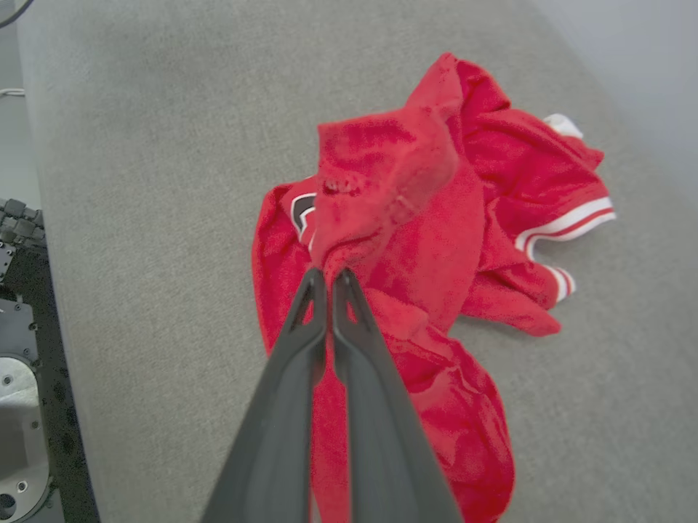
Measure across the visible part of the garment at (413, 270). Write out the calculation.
True size ≈ 20.1 cm
Edge pixels: (261, 215), (558, 323)
Size in the image = √((558 − 261)² + (323 − 215)²) = 316 px
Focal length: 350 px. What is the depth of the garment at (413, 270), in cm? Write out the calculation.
Distance from the camera = focal length × true size ÷ size in the image = 350 × 20.1 ÷ 316 = 22.3 cm
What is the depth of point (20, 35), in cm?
31.9
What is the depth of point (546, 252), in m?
0.250
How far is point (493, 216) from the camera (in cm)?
22.7
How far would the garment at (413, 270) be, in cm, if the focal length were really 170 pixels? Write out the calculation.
Distance from the camera = focal length × true size ÷ size in the image = 170 × 20.1 ÷ 316 = 10.8 cm
